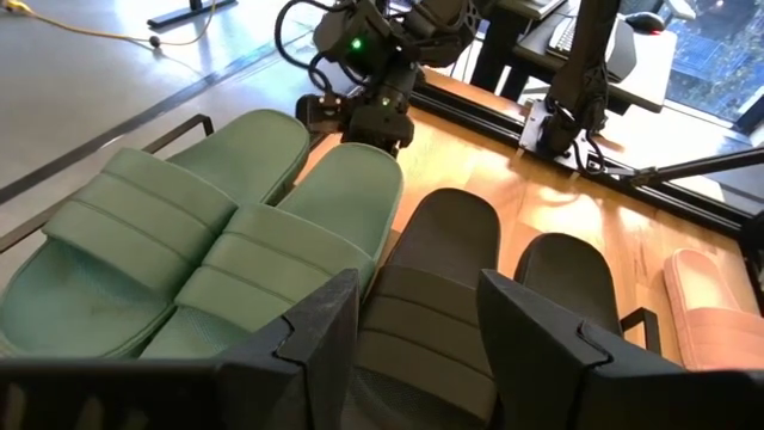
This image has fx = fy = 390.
tip-to-black slide at <423, 387> offset	0.008m to the right / 0.089m down / 0.056m forward
end effector approach distance the green slide at <290, 244>	0.103m
left or right from the fingertips to the green slide at <290, 244>	Left
